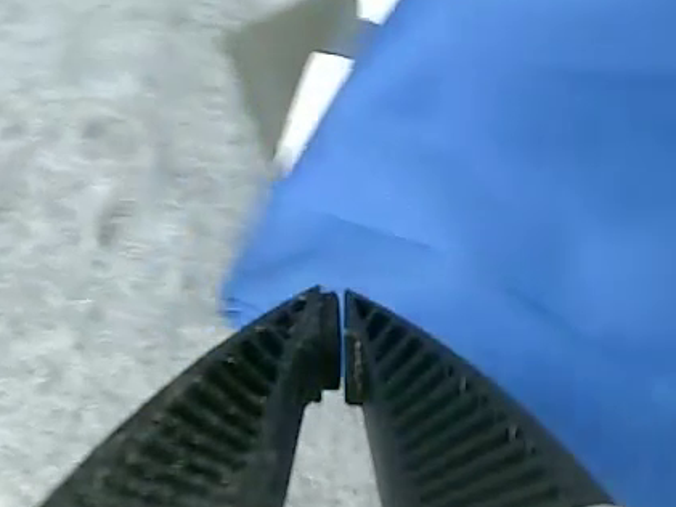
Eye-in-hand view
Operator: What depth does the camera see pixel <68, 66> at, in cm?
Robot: ~26.7 centimeters.
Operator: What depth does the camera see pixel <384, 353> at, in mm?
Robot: ~121 millimeters.
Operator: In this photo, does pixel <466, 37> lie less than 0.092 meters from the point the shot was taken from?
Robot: No.
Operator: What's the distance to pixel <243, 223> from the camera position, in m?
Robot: ~0.275 meters.
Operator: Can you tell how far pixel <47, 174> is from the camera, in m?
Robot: ~0.272 meters.
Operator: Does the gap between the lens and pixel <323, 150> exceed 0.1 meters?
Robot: Yes.
